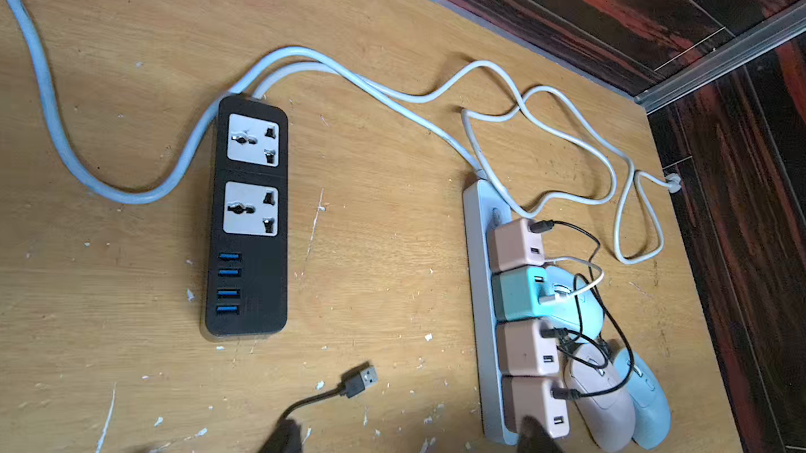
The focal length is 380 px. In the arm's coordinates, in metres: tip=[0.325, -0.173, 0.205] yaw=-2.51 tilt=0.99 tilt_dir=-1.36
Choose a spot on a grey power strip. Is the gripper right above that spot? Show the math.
Grey power strip: pixel (486, 211)
Spot straight below the gripper: (242, 409)
Offset right in the image ≈ 0.199 m
Offset up in the image ≈ 0.165 m
Image right, in the arm's axes = (cos(yaw), sin(yaw)) = (cos(-2.51), sin(-2.51)) = (-0.807, -0.590)
Image up, in the arm's axes = (-sin(yaw), cos(yaw)) = (0.590, -0.807)
Move = offset right × image right + offset up × image up = 0.199 × (-0.807, -0.590) + 0.165 × (0.590, -0.807) = (-0.063, -0.251) m
Goal = tip + move = (0.325, -0.173) + (-0.063, -0.251) = (0.262, -0.424) m
Distance to move = √((-0.063)² + (-0.251)²) = 0.259 m
Lined up (within 0.02 m)? 0.259 ≥ 0.02, so no
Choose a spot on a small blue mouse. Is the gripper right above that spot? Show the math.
Small blue mouse: pixel (647, 396)
Spot straight below the gripper: (242, 409)
Offset right in the image ≈ 0.416 m
Offset up in the image ≈ 0.006 m
Image right, in the arm's axes = (cos(yaw), sin(yaw)) = (cos(-2.51), sin(-2.51)) = (-0.807, -0.590)
Image up, in the arm's axes = (-sin(yaw), cos(yaw)) = (0.590, -0.807)
Move = offset right × image right + offset up × image up = 0.416 × (-0.807, -0.590) + 0.006 × (0.590, -0.807) = (-0.332, -0.250) m
Goal = tip + move = (0.325, -0.173) + (-0.332, -0.250) = (-0.007, -0.423) m
Distance to move = √((-0.332)² + (-0.250)²) = 0.416 m
Lined up (within 0.02 m)? 0.416 ≥ 0.02, so no
